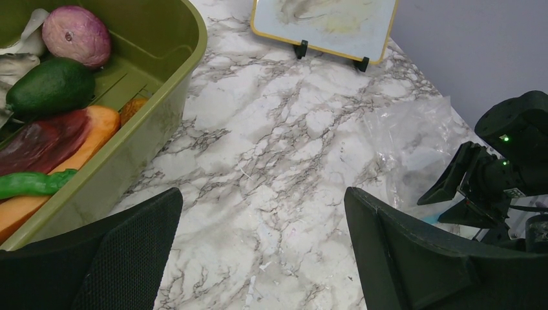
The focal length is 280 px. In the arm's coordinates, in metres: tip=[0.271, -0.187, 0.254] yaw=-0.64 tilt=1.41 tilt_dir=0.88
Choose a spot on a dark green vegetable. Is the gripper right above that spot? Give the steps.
Dark green vegetable: pixel (19, 183)
Going straight down, the gripper lands at: (207, 266)
Error right in the image ~ -0.187 m
Error up in the image ~ 0.052 m
Image right, in the arm's axes = (cos(yaw), sin(yaw)) = (cos(-0.64), sin(-0.64)) = (0.802, -0.597)
Image up, in the arm's axes = (-sin(yaw), cos(yaw)) = (0.597, 0.802)
Move = error right * image right + error up * image up = -0.187 * (0.802, -0.597) + 0.052 * (0.597, 0.802) = (-0.119, 0.153) m
Goal = tip + move = (0.271, -0.187) + (-0.119, 0.153) = (0.152, -0.034) m
Length of the move = sqrt((-0.119)**2 + 0.153**2) = 0.194 m
Lined up (within 0.02 m)? 0.194 >= 0.02, so no
